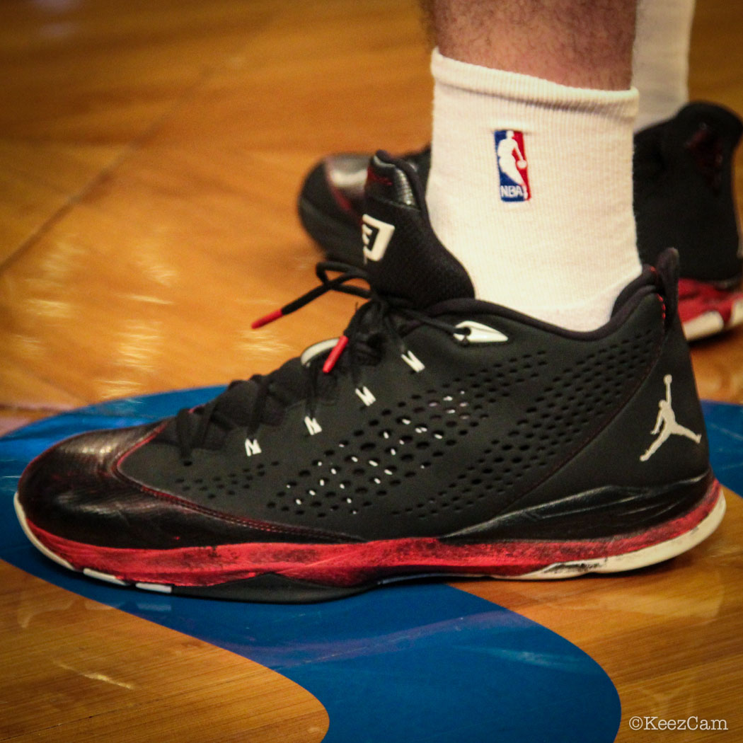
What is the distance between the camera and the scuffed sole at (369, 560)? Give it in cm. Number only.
61.3
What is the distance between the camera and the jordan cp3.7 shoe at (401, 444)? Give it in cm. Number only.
60.2
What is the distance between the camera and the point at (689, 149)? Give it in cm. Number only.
80.5
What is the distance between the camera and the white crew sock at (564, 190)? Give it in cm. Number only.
58.1
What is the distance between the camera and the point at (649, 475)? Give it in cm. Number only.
60.9
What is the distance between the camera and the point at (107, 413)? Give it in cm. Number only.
76.9
